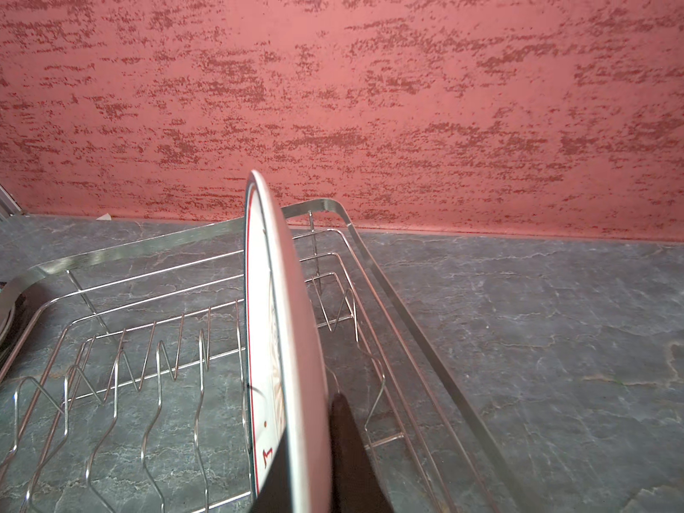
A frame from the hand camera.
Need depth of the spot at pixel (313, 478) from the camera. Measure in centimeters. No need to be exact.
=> It's about 6cm away.
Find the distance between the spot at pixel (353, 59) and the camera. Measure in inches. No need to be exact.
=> The spot at pixel (353, 59) sits about 12in away.
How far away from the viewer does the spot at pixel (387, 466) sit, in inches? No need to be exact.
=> 9in or so.
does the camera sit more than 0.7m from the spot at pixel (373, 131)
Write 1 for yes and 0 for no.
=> 0
